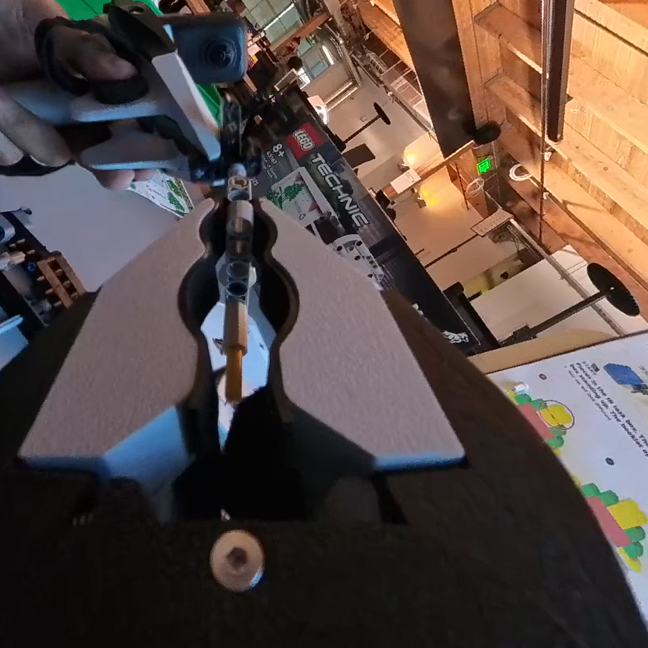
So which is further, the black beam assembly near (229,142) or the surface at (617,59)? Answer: the surface at (617,59)
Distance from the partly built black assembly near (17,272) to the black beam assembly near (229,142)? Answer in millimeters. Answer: approximately 153 mm
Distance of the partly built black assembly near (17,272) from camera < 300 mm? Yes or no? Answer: yes
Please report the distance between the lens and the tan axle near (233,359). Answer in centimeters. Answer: approximately 12.5 cm
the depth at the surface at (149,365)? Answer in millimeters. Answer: approximately 76 mm
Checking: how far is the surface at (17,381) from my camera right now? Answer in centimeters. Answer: approximately 7.0 cm
